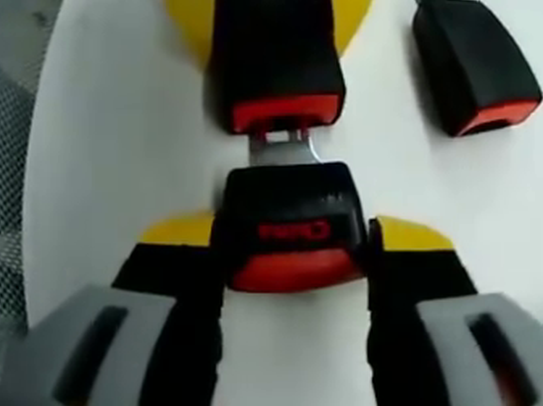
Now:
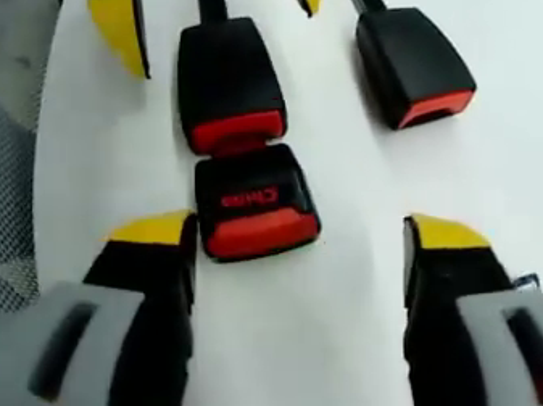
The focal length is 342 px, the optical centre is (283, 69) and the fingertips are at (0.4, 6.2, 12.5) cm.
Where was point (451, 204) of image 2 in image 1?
[502, 224]
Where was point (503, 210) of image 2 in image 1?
out of view
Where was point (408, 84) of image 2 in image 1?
[477, 88]
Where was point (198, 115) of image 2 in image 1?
[240, 91]
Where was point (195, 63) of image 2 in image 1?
[237, 28]
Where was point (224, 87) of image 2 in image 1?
[272, 62]
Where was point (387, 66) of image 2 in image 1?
[455, 65]
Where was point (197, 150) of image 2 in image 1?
[233, 130]
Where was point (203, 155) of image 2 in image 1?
[240, 136]
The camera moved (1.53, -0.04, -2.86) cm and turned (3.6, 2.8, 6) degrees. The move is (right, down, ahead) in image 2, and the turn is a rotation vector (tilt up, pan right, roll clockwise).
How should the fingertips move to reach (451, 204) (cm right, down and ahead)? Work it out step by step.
Same point in image 1: (502, 224)
Lens distortion: too large to triangulate
Depth ≈ 15.4 cm
Right of the camera ≈ 8.8 cm
Down from the camera ≈ 7.1 cm
From the fingertips = (right, down, depth) - fingertips = (8.8, 7.1, 15.4) - (0.4, 6.2, 12.5) = (8.4, 0.9, 2.9) cm
Between the fingers? no
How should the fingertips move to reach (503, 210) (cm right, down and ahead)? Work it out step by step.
Same point in image 1: out of view, so can't triangulate
Depth ≈ 15.0 cm
Right of the camera ≈ 12.3 cm
Down from the camera ≈ 7.9 cm
From the fingertips = (right, down, depth) - fingertips = (12.3, 7.9, 15.0) - (0.4, 6.2, 12.5) = (11.9, 1.7, 2.5) cm
Between the fingers? no
